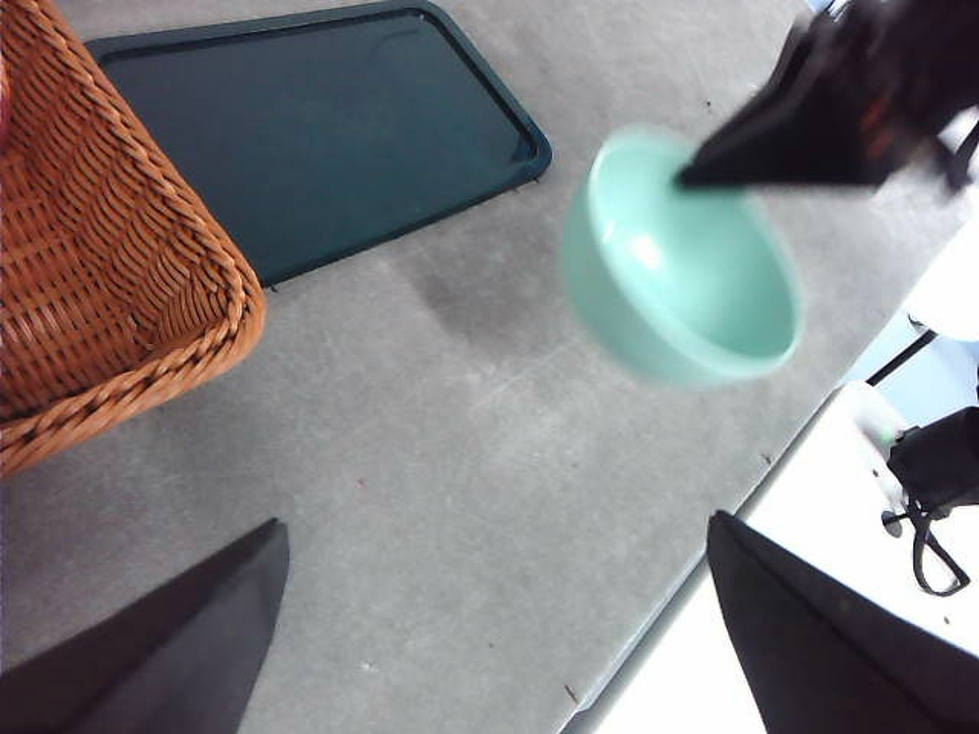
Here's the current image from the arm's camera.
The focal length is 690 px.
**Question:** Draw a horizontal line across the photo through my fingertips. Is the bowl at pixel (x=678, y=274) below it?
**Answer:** No.

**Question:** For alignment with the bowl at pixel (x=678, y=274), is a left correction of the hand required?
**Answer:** no

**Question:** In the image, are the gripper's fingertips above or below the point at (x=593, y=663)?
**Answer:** In the image, the gripper's fingertips are above the point at (x=593, y=663).

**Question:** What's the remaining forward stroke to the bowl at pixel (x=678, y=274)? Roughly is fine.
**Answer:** 0.25 m ahead.

